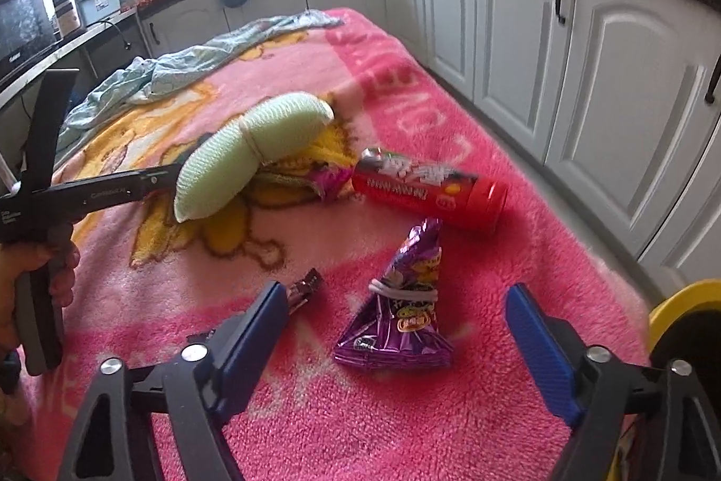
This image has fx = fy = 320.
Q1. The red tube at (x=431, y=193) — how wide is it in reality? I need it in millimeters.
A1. Approximately 31 millimeters

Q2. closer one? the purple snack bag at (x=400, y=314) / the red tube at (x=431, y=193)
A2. The purple snack bag

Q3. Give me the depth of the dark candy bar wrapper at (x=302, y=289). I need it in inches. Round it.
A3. Approximately 6 inches

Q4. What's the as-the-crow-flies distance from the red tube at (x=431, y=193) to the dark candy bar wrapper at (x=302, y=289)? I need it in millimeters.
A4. Approximately 85 millimeters

